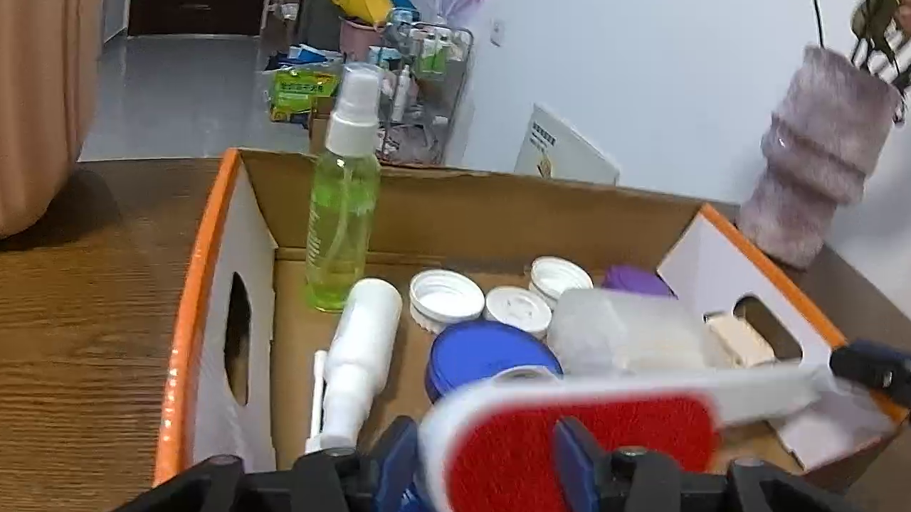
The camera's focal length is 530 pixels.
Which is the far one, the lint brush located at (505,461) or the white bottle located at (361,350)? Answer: white bottle
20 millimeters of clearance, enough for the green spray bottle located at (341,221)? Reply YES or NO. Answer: NO
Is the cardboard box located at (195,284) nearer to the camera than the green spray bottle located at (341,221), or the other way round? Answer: cardboard box
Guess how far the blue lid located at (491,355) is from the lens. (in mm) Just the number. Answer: 261
